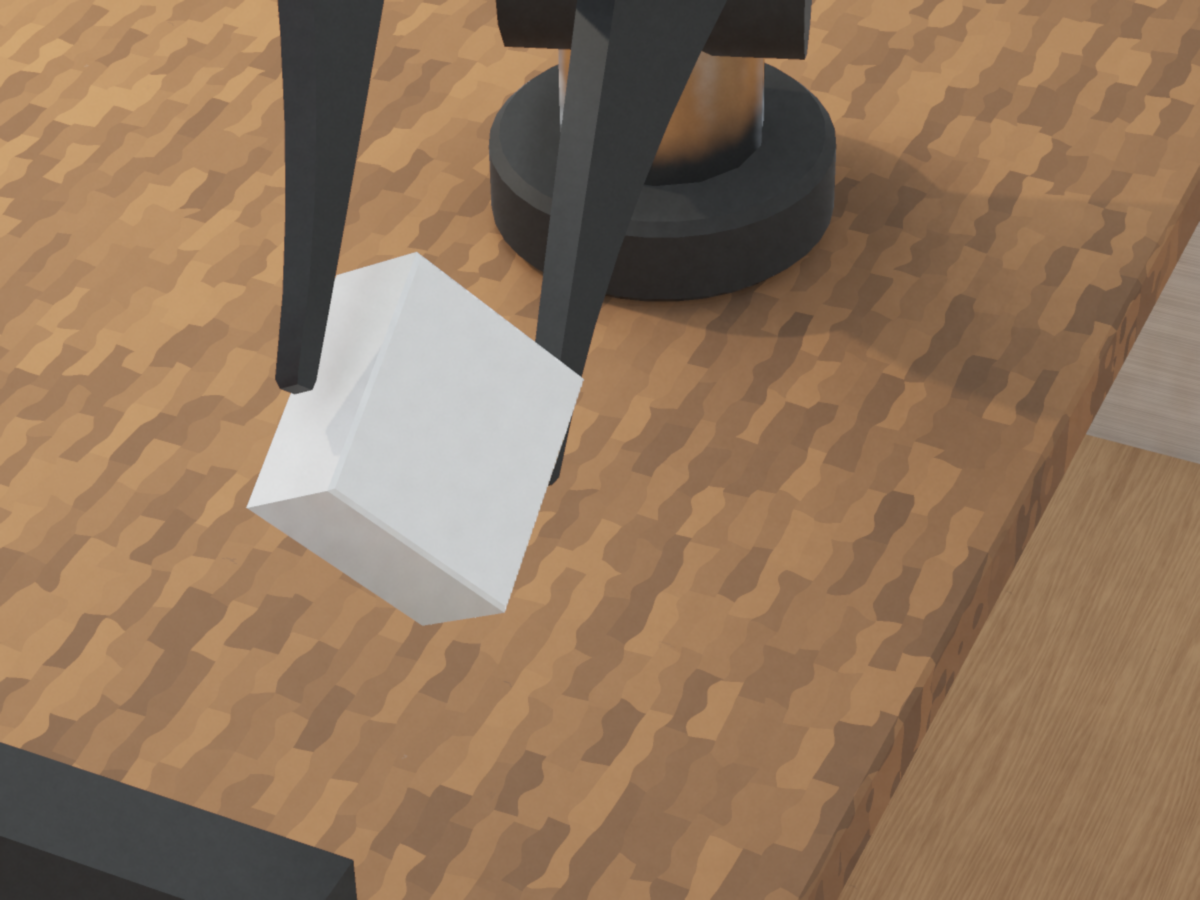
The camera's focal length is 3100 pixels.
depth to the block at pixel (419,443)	575 mm
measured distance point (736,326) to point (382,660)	209 mm
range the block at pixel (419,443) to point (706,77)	537 mm
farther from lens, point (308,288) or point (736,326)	Point (736,326)
